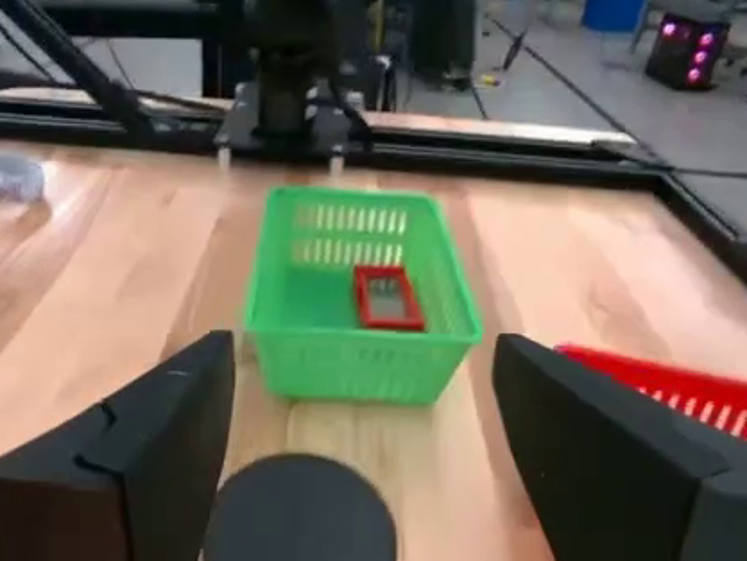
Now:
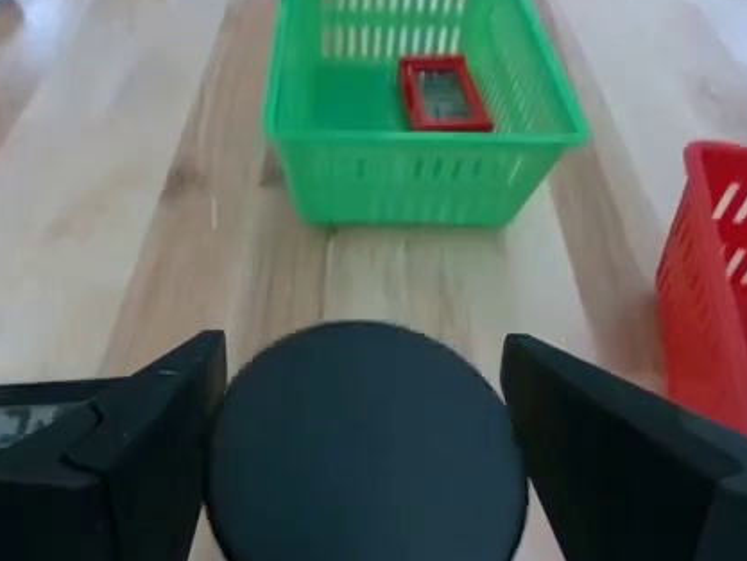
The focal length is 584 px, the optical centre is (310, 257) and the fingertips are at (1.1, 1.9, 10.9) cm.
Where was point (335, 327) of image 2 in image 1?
[297, 457]
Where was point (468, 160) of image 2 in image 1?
[399, 352]
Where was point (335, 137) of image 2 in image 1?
[299, 330]
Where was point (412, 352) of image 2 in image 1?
[355, 485]
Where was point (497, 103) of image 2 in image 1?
[426, 306]
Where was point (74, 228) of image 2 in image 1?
[79, 393]
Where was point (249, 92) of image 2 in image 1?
[233, 286]
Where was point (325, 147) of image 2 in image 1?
[290, 337]
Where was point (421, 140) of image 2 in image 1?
[362, 335]
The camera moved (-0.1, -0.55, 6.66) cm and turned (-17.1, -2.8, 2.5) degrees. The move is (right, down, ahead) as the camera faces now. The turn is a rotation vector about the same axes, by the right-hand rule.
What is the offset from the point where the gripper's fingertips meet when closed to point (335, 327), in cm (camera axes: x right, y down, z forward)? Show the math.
In image 1: (297, 457)
Lens distortion: small
Without the rotation = (297, 457) rotated by (17.1, 2.8, -2.5) degrees = (330, 275)
Shift in y = 275 − 327 = -52 px
Pixels from centre = 275 − 257 = 18 px
Depth = (focal length × move down − pixels from centre × move ahead) ÷ shift = (584 × (-0.55) − 18 × 6.66) ÷ (-52) = (-321.2 − 119.88) ÷ (-52) = -441.08 ÷ (-52) = 8.5 cm
Right of the camera = (x − centre x) × depth ÷ focal length = (335 − 310) × 8.5 ÷ 584 = 0.4 cm
Down from the camera = (y − centre y) × depth ÷ focal length = (327 − 257) × 8.5 ÷ 584 = 1.0 cm
From the fingertips = (right, down, depth) − fingertips = (0.4, 1.0, 8.5) − (1.1, 1.9, 10.9) = (-0.7, -0.9, -2.4) cm
Would the fingertips close on that exact spot? maybe
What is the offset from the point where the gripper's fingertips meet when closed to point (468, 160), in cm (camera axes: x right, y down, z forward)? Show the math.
In image 1: (399, 352)
Lens distortion: small
Without the rotation = (399, 352) rotated by (17.1, 2.8, -2.5) degrees = (429, 172)
Shift in x = 429 − 468 = -39 px
Pixels from centre = 429 − 310 = 119 px
Depth = (focal length × move right − pixels from centre × move ahead) ÷ shift = (584 × (-0.1) − 119 × 6.66) ÷ (-39) = (-58.4 − 792.54) ÷ (-39) = -850.94 ÷ (-39) = 21.8 cm
Right of the camera = (x − centre x) × depth ÷ focal length = (468 − 310) × 21.8 ÷ 584 = 5.9 cm
Down from the camera = (y − centre y) × depth ÷ focal length = (160 − 257) × 21.8 ÷ 584 = -3.6 cm
From the fingertips = (right, down, depth) − fingertips = (5.9, -3.6, 21.8) − (1.1, 1.9, 10.9) = (4.8, -5.5, 10.9) cm
Would the fingertips close on that exact spot? no
